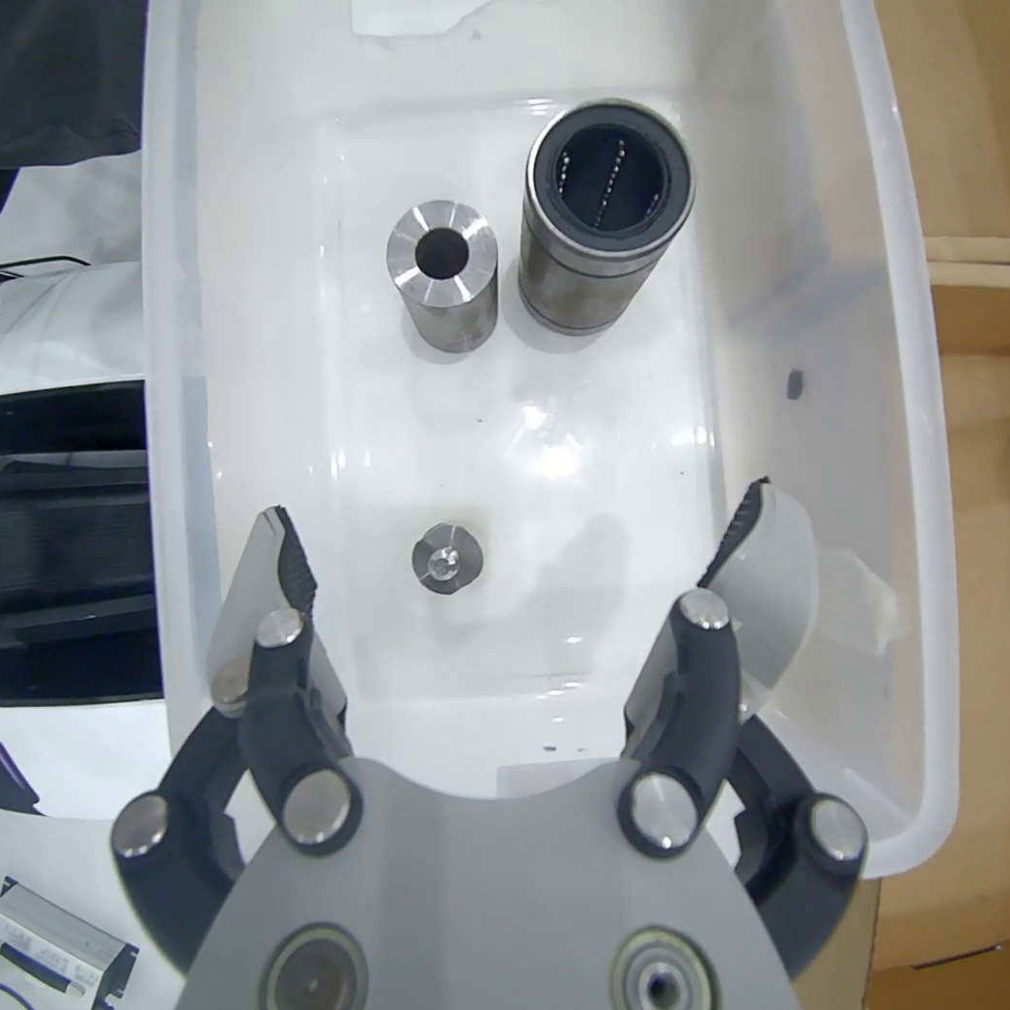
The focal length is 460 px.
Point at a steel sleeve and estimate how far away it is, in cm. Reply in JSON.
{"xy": [446, 276], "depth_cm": 16.9}
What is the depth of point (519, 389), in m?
0.205
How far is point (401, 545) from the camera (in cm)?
20.4
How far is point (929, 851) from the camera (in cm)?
10.9
